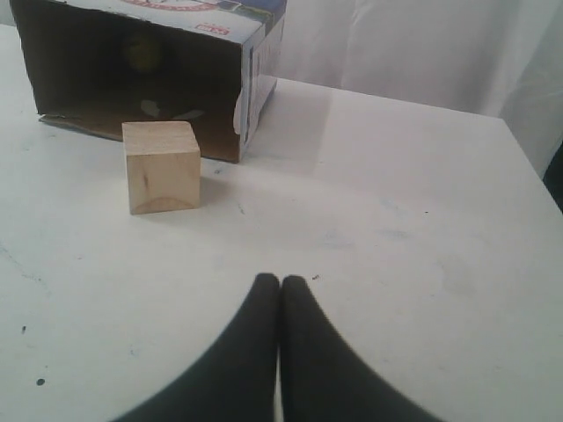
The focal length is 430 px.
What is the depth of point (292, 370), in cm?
7.7
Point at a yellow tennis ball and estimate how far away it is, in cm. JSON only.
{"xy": [142, 53], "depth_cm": 61.0}
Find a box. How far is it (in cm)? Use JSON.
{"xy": [259, 71], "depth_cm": 49.7}
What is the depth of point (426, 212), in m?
0.448
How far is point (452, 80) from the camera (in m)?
0.740
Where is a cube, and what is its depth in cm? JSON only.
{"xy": [160, 166], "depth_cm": 36.5}
